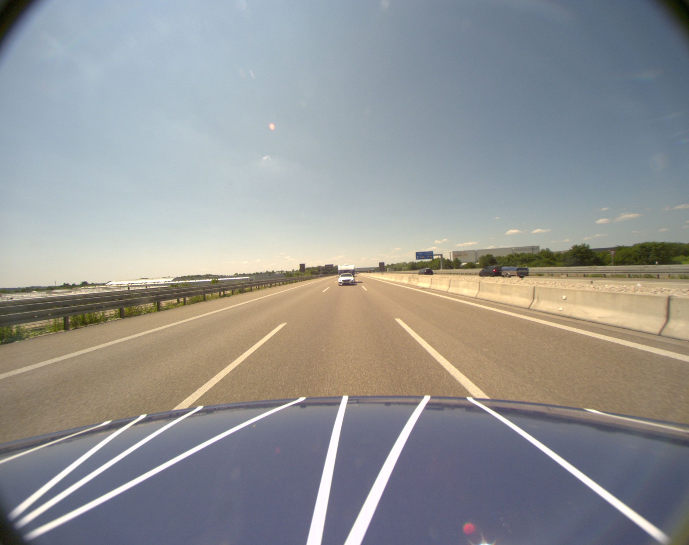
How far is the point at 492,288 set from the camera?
10828 mm

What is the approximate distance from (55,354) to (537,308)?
1346 cm

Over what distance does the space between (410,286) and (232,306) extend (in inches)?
595

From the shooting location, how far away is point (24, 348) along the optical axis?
247 inches

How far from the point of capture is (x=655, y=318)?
16.5 ft

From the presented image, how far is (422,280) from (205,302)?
16.9 metres

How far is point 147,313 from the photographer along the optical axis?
11834 millimetres

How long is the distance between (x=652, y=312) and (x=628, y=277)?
987 inches

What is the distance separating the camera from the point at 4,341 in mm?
6945

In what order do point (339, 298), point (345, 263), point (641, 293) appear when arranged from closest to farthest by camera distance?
point (641, 293) → point (339, 298) → point (345, 263)

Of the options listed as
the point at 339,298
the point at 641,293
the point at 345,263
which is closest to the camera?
the point at 641,293

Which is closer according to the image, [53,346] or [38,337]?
[53,346]

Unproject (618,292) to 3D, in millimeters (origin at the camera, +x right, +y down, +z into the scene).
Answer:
(7872, 486, 6995)

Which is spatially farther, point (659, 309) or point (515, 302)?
point (515, 302)

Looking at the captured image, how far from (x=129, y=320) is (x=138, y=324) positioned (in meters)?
2.03

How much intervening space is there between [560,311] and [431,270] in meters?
36.8

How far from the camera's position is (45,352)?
5.78 m

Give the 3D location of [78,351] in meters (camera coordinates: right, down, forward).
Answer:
(-6.44, 1.83, 5.82)

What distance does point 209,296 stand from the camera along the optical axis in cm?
1732

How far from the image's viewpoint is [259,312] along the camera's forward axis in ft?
34.7

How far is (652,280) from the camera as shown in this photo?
18956mm

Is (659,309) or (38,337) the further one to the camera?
(38,337)

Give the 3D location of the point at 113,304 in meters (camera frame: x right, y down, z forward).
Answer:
(-10.14, 1.27, 10.57)
